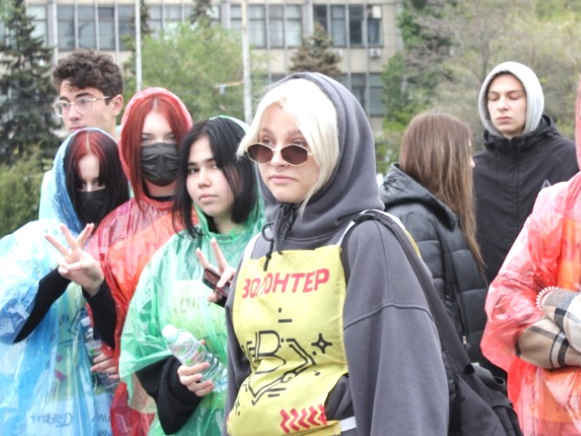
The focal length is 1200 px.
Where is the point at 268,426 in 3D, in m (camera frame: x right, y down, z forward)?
(-0.05, 0.51, 2.94)

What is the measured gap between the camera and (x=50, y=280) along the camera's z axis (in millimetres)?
4579

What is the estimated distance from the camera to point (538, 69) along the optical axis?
44231 millimetres

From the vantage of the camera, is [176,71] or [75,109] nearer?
[75,109]

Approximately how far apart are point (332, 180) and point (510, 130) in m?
2.98

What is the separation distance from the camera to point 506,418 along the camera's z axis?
2929 millimetres

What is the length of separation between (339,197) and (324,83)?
31 cm

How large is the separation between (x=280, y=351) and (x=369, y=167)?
51cm

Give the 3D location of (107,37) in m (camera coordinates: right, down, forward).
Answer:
(-10.10, -9.94, 66.42)

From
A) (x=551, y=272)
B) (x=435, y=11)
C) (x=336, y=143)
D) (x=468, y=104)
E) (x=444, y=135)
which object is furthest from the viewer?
(x=435, y=11)

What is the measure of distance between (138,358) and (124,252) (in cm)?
71

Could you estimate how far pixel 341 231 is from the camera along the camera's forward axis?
2970mm

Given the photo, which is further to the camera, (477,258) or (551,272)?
(477,258)

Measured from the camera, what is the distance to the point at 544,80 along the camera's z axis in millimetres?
43792

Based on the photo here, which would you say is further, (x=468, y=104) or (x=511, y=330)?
(x=468, y=104)

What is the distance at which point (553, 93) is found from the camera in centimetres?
4450

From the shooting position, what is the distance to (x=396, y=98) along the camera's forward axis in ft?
214

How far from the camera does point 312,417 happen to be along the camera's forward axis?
2885 mm

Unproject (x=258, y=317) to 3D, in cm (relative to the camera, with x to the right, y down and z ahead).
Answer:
(-8, 25, 302)

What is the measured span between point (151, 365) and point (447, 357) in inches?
59.1

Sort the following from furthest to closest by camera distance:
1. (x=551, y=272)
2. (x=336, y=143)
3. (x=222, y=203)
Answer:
(x=222, y=203) > (x=551, y=272) > (x=336, y=143)

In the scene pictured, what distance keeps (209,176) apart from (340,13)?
219 feet

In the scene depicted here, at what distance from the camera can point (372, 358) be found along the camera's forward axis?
2818mm
